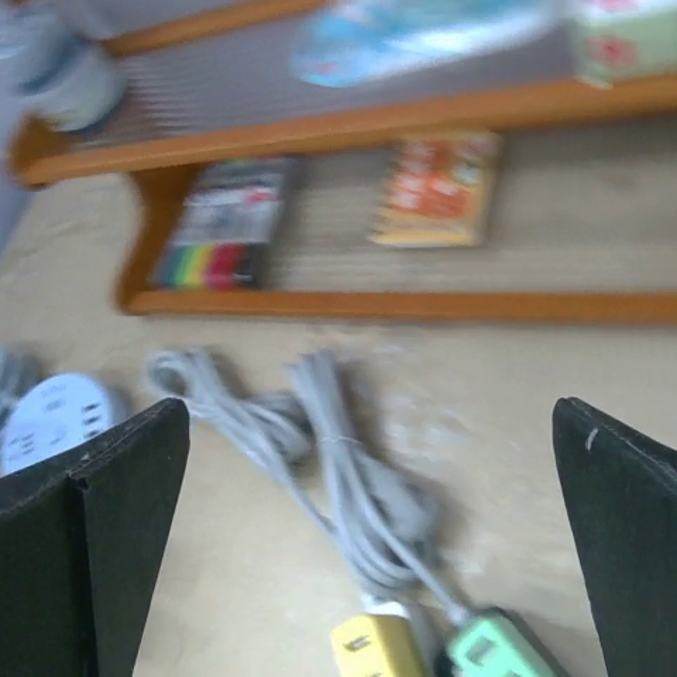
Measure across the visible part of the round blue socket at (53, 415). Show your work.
Physical span ≈ 11.1 cm
Edge pixels: (0, 442), (112, 386)
Span in the image = √((112 − 0)² + (442 − 386)²) = 125 px
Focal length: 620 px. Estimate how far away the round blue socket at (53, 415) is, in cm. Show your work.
Distance from the camera = focal length × physical span ÷ span in the image = 620 × 11.1 ÷ 125 = 55.1 cm
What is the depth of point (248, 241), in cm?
51.9
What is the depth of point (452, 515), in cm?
38.3
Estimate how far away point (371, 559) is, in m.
0.35
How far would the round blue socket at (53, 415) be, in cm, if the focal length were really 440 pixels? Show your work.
Distance from the camera = focal length × physical span ÷ span in the image = 440 × 11.1 ÷ 125 = 39.1 cm
